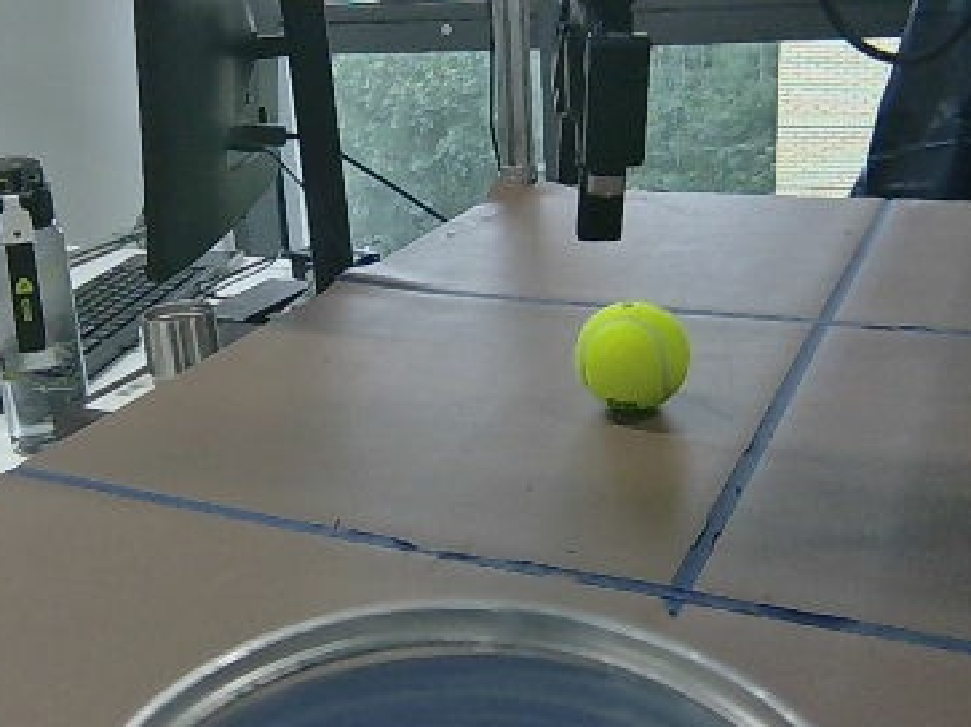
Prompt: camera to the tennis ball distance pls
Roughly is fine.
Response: 29 inches

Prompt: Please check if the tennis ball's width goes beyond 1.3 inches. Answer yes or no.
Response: yes

